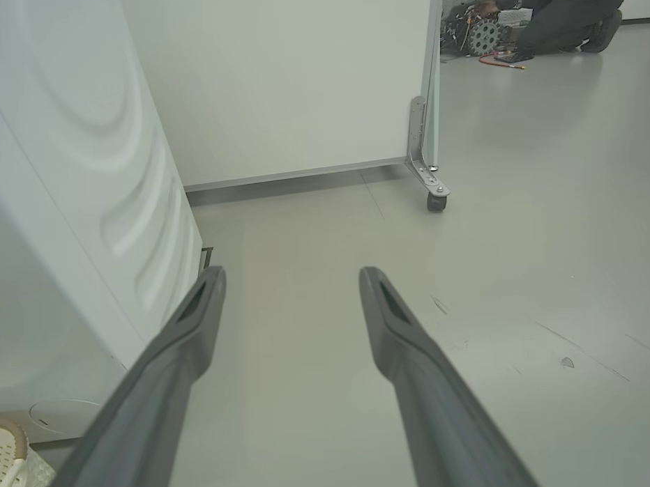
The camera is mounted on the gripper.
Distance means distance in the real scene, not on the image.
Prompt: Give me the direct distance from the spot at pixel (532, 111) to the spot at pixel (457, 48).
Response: 136.4 cm

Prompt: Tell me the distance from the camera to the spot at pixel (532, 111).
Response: 147.4 cm

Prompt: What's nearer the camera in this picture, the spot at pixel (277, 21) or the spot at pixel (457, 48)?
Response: the spot at pixel (277, 21)

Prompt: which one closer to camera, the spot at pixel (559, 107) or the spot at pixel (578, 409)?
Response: the spot at pixel (578, 409)

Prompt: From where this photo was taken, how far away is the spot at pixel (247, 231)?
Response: 87.5 cm

